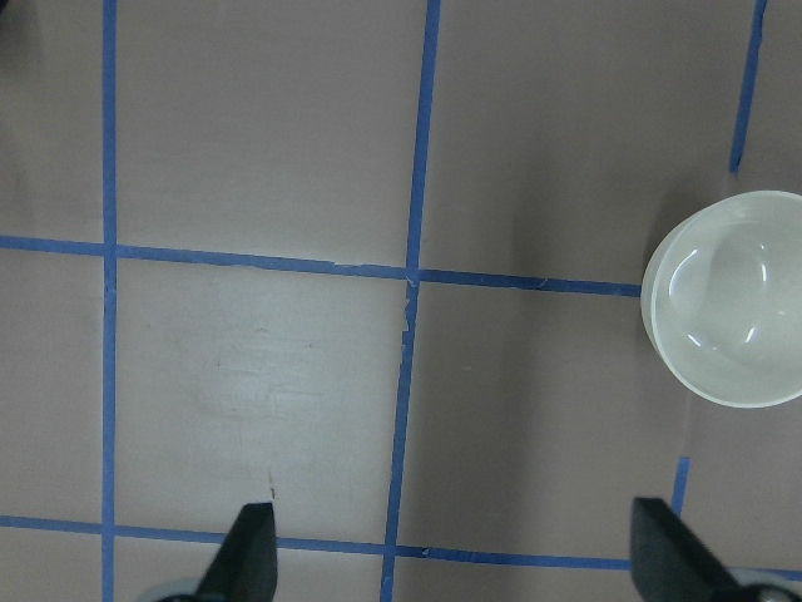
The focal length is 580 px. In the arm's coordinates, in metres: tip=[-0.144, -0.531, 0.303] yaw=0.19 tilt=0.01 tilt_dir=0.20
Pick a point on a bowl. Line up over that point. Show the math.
Bowl: at (722, 279)
Where the gripper would land: (417, 331)
Error right in the picture ≈ 0.242 m
Error up in the picture ≈ 0.039 m
Picture right, in the arm's axes = (cos(yaw), sin(yaw)) = (cos(0.19), sin(0.19)) = (0.982, 0.189)
Picture up, in the arm's axes = (-sin(yaw), cos(yaw)) = (-0.189, 0.982)
Move = error right × picture right + error up × picture up = 0.242 × (0.982, 0.189) + 0.039 × (-0.189, 0.982) = (0.230, 0.084) m
Goal = tip + move = (-0.144, -0.531) + (0.230, 0.084) = (0.086, -0.447) m
Distance to move = √(0.230² + 0.084²) = 0.245 m
Lined up before the move (within 0.02 m)? 0.245 ≥ 0.02, so no
